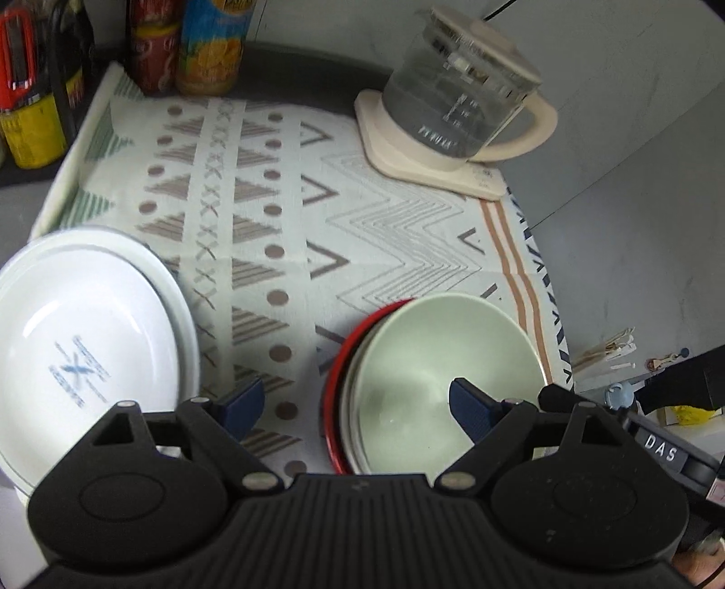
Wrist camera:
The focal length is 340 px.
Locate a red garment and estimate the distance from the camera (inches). I'd need a view that shows the red garment, and this one doesn't.
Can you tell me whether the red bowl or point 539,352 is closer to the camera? The red bowl.
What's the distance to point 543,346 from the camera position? 14.8 inches.
